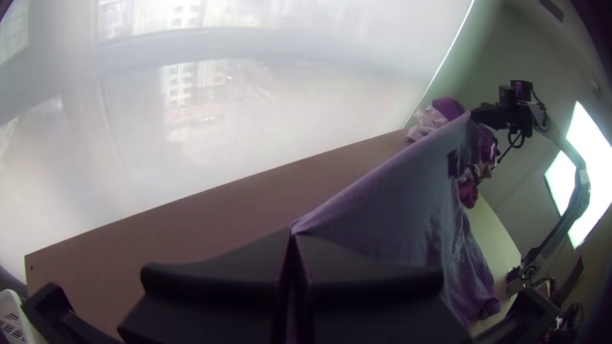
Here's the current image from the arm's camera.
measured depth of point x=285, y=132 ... 63.5 cm
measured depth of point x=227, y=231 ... 30.7 cm
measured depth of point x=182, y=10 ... 25.5 cm
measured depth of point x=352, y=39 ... 48.0 cm
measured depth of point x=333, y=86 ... 59.3 cm
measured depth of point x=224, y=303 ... 3.9 cm
